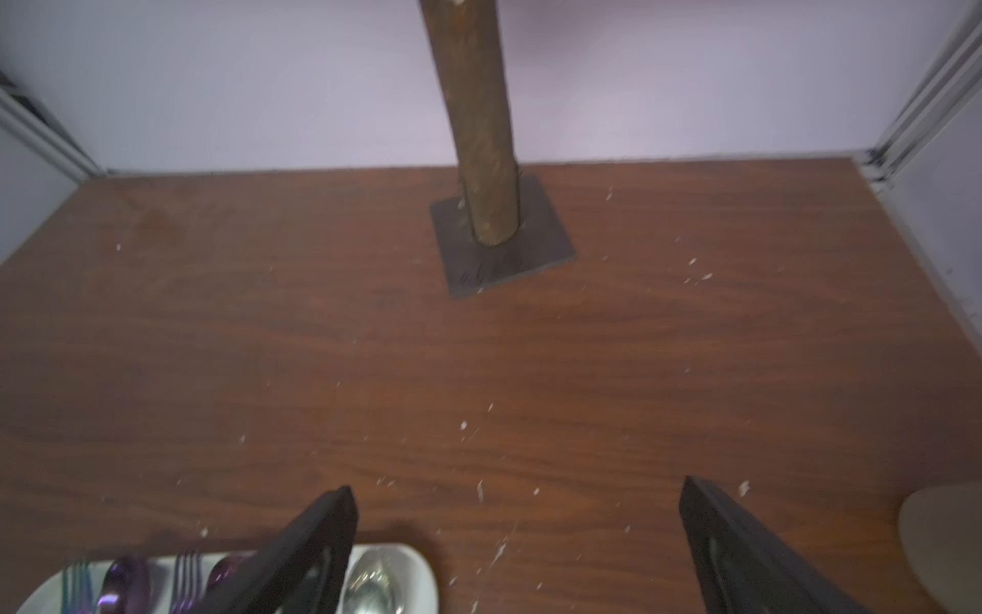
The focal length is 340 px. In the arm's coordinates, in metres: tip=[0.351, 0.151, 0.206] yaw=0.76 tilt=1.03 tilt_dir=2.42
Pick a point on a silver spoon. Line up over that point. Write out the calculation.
Silver spoon: pixel (371, 585)
Where the gripper would land: (541, 527)
Error right in the image: about -0.124 m
Error up in the image: about -0.035 m
Image right, in the arm's axes = (cos(yaw), sin(yaw)) = (cos(0.76), sin(0.76)) = (0.725, 0.689)
Image up, in the arm's axes = (-sin(yaw), cos(yaw)) = (-0.689, 0.725)
Move = error right * image right + error up * image up = -0.124 * (0.725, 0.689) + (-0.035) * (-0.689, 0.725) = (-0.066, -0.111) m
Goal = tip + move = (0.351, 0.151) + (-0.066, -0.111) = (0.285, 0.040) m
Distance to move = sqrt((-0.066)^2 + (-0.111)^2) = 0.129 m
Lined up already (within 0.02 m)? 0.129 >= 0.02, so no
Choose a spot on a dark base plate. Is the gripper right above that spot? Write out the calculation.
Dark base plate: pixel (505, 265)
Where the gripper would land: (541, 527)
Error right in the image: about -0.027 m
Error up in the image: about 0.224 m
Image right, in the arm's axes = (cos(yaw), sin(yaw)) = (cos(0.76), sin(0.76)) = (0.725, 0.689)
Image up, in the arm's axes = (-sin(yaw), cos(yaw)) = (-0.689, 0.725)
Move = error right * image right + error up * image up = -0.027 * (0.725, 0.689) + 0.224 * (-0.689, 0.725) = (-0.174, 0.144) m
Goal = tip + move = (0.351, 0.151) + (-0.174, 0.144) = (0.177, 0.295) m
Distance to move = sqrt((-0.174)^2 + 0.144^2) = 0.226 m
Lined up (within 0.02 m)? 0.226 >= 0.02, so no
